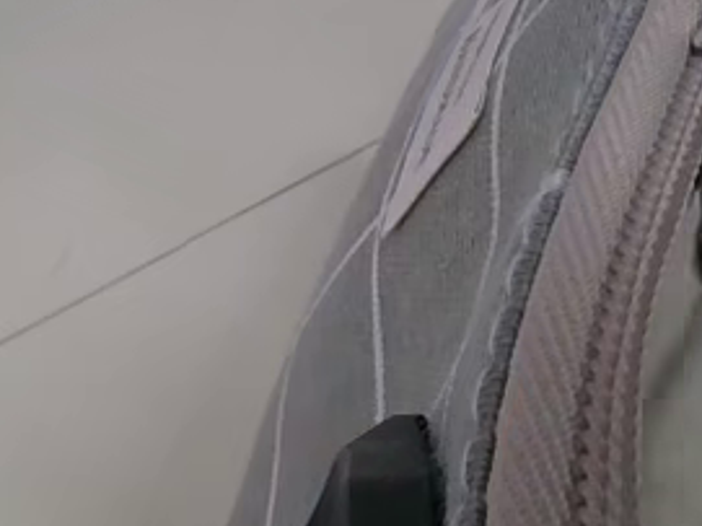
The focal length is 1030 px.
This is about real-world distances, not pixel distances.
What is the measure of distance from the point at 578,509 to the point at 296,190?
0.730ft

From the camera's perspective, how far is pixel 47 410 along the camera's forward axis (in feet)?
0.744

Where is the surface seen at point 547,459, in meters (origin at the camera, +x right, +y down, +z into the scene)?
(0.013, 0.013, 0.065)

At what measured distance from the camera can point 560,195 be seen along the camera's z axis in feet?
0.255

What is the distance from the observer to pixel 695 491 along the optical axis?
0.158 metres

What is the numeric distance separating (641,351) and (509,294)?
0.010 metres

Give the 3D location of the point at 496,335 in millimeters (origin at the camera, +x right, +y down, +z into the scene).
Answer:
(10, 5, 72)

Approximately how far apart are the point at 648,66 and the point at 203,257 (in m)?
0.189

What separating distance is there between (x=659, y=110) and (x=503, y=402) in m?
0.030

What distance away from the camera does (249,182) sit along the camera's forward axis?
29.1cm

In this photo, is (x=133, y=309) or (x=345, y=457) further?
(x=133, y=309)

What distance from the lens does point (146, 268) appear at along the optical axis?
0.877ft

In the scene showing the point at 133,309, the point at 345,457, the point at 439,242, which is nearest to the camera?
the point at 345,457

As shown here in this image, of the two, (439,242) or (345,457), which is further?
(439,242)

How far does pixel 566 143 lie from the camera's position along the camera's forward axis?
86 millimetres

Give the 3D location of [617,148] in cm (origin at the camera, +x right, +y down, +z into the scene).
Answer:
(2.0, -0.9, 8.0)

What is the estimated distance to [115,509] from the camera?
191 mm

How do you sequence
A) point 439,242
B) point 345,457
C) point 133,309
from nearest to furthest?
point 345,457
point 439,242
point 133,309

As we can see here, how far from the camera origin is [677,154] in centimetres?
8.0

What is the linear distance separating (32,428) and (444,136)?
0.128 metres

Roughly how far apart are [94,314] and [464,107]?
14.7 centimetres

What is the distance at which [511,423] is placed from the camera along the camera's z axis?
67 millimetres
